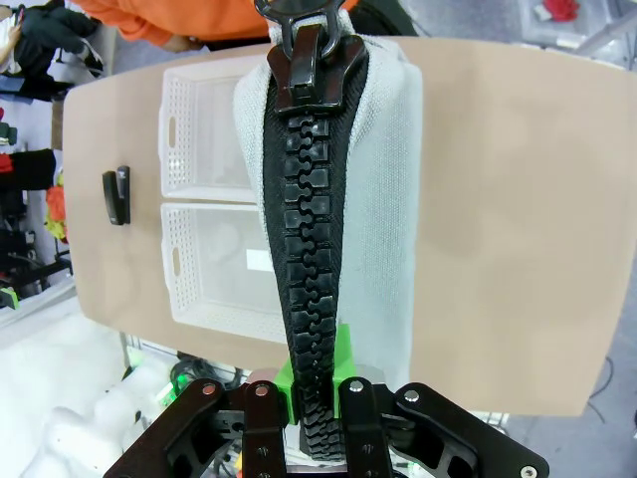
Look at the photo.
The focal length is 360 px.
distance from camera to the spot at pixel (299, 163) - 9.5 centimeters
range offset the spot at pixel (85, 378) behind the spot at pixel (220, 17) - 121.9 centimeters
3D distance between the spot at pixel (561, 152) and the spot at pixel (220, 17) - 54.8 centimeters
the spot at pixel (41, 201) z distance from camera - 216.0 centimeters
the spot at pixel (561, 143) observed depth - 42.3 centimeters
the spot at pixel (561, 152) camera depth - 42.6 centimeters
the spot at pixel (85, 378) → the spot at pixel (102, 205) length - 158.0 centimeters
